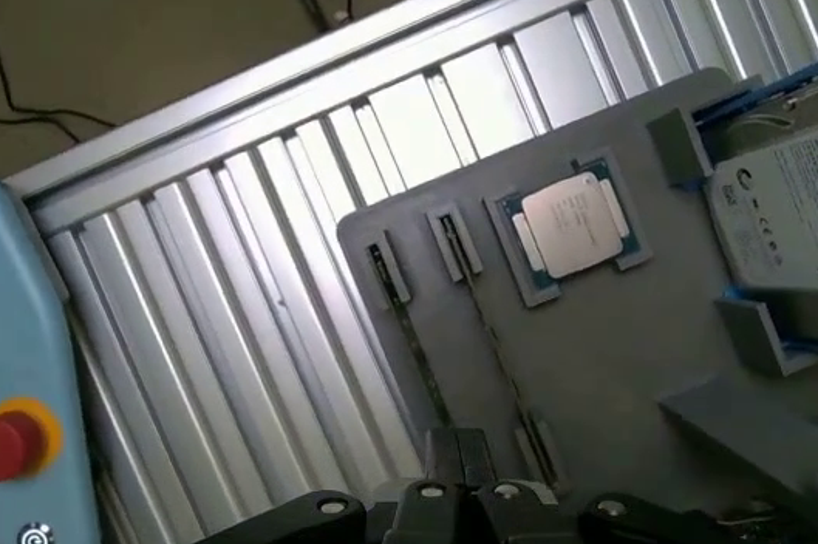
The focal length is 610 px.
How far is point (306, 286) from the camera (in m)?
0.31
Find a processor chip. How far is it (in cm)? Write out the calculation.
Pixel: (569, 214)
Edge pixels: (556, 182), (588, 266)
Size in the image = sqrt((588 - 556)^2 + (266 - 182)^2) = 90 px
True size: about 4.2 cm
Distance = focal length * true size / size in the image = 610 * 4.2 / 90 = 28.5 cm
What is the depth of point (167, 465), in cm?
31.6
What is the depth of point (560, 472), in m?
0.28
